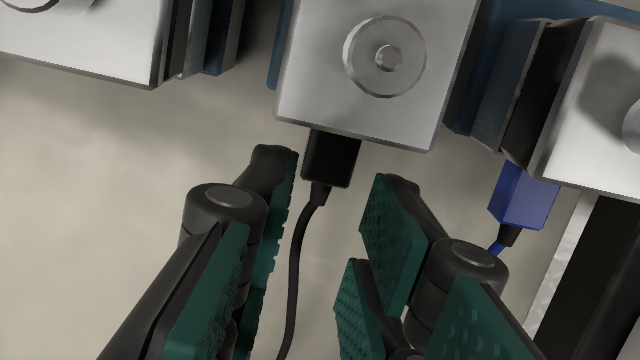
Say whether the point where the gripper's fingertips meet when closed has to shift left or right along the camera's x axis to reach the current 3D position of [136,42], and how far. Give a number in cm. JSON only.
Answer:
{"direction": "left", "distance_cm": 4.2}

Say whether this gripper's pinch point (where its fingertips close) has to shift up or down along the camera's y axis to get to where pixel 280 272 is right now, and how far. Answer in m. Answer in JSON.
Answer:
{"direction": "down", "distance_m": 0.022}

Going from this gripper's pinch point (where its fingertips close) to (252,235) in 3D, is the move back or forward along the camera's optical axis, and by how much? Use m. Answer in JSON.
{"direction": "back", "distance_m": 0.043}

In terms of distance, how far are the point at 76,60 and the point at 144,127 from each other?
9.1 centimetres

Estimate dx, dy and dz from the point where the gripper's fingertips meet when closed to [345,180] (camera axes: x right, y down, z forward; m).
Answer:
(0.009, -0.023, 0.023)

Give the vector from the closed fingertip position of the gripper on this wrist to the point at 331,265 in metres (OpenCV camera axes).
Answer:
(0.006, 0.018, 0.089)

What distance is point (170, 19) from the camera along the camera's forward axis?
107 millimetres

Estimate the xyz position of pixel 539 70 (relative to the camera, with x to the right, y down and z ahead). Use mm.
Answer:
(62, -31, 126)

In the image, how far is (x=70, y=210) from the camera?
0.204 metres

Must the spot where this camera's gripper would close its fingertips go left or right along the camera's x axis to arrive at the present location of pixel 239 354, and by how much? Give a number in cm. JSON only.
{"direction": "left", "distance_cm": 1.8}

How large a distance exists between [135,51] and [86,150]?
110 mm

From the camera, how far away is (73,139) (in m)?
0.194

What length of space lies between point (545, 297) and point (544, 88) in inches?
50.27

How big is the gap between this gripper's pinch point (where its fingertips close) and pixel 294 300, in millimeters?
59

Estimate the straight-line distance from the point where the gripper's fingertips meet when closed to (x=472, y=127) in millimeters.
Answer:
79

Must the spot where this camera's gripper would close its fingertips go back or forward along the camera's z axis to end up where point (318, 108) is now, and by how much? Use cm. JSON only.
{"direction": "back", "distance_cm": 1.8}

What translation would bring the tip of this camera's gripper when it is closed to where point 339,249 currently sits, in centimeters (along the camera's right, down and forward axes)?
(1.0, 1.0, 8.7)

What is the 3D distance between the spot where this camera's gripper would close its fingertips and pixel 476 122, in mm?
79

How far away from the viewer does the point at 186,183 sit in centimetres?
20.2

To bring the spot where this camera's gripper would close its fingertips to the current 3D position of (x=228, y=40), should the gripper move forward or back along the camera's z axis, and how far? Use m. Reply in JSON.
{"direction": "forward", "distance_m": 0.031}
